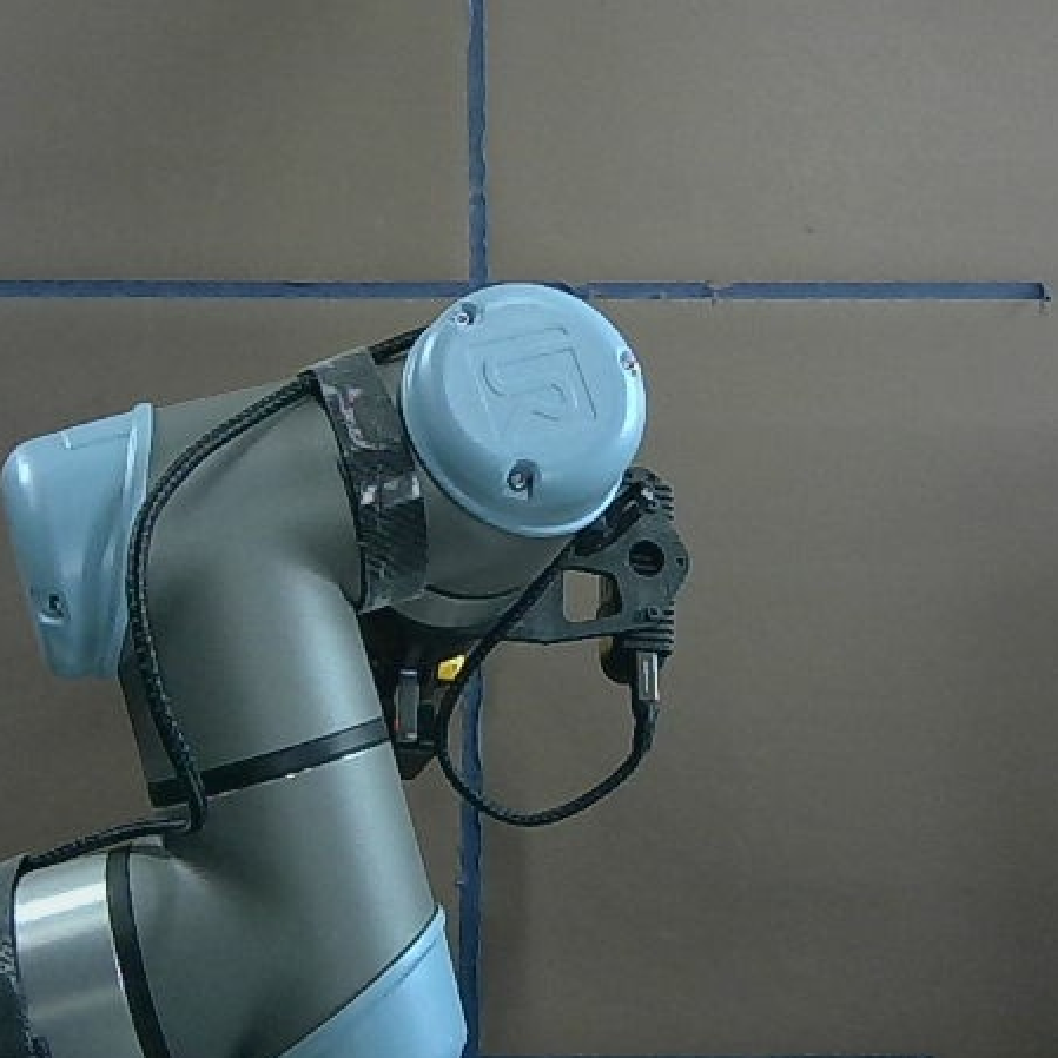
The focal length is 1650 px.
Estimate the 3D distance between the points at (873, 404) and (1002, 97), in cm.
20.9
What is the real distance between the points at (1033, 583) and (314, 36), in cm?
50.5
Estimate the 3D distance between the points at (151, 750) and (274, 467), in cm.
9.2
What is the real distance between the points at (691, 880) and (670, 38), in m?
0.481
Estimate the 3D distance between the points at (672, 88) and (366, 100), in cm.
17.5
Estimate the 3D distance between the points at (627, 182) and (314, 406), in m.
0.466
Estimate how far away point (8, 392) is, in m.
0.877
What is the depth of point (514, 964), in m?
0.770
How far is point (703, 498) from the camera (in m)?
0.857
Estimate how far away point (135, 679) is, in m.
0.492
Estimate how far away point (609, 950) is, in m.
0.779
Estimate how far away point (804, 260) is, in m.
0.905
